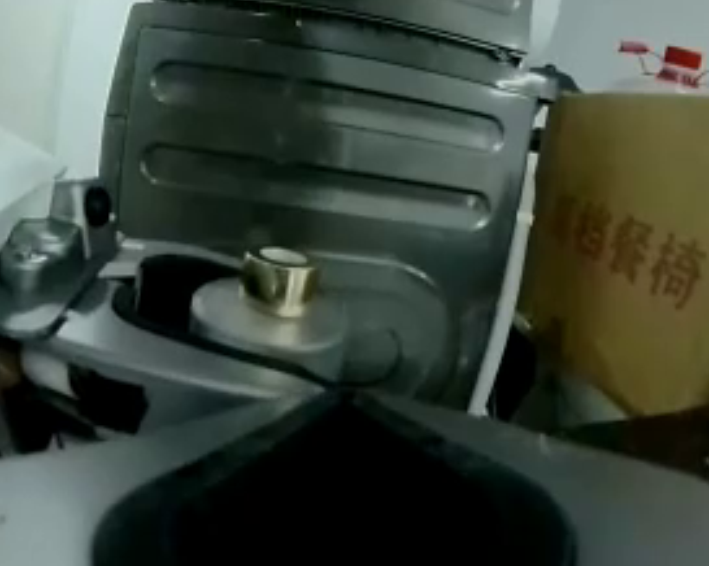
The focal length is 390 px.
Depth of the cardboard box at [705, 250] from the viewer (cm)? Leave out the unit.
38.1

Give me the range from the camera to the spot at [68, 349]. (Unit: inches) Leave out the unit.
4.2

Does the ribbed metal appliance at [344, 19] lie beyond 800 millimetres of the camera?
No

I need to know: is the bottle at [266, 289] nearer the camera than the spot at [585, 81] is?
Yes

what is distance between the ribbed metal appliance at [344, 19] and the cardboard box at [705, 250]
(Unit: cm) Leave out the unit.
50.4

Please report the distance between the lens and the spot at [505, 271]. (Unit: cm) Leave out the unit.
48.6

